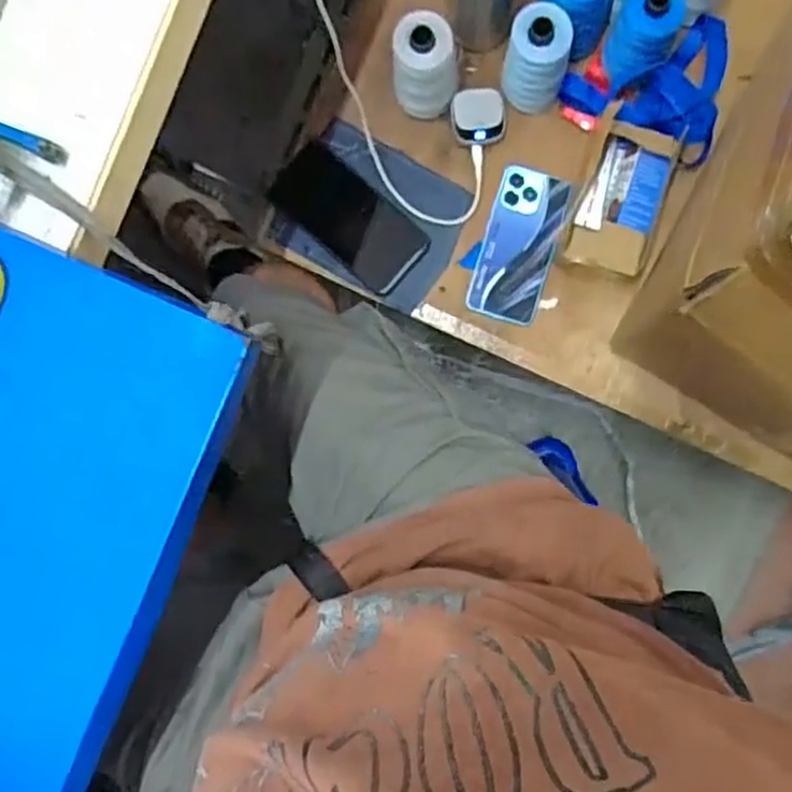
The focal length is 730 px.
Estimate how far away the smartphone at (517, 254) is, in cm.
80.4
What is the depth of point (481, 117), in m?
0.773
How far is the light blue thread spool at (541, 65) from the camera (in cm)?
74.0
